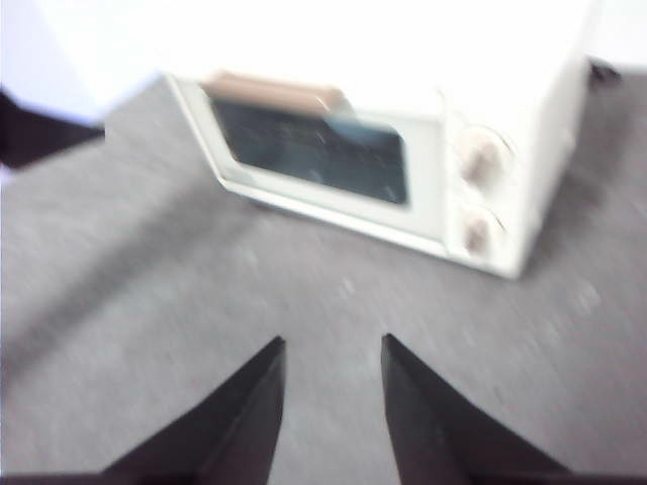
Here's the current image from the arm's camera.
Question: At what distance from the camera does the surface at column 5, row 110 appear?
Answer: 32.3 centimetres

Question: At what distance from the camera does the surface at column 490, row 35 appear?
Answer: 34.3 centimetres

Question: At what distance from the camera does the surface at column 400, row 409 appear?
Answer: 9.8 centimetres

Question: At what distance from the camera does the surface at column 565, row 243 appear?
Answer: 45.5 centimetres

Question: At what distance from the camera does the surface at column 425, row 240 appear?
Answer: 44.2 centimetres

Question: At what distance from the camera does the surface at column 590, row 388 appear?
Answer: 35.6 centimetres

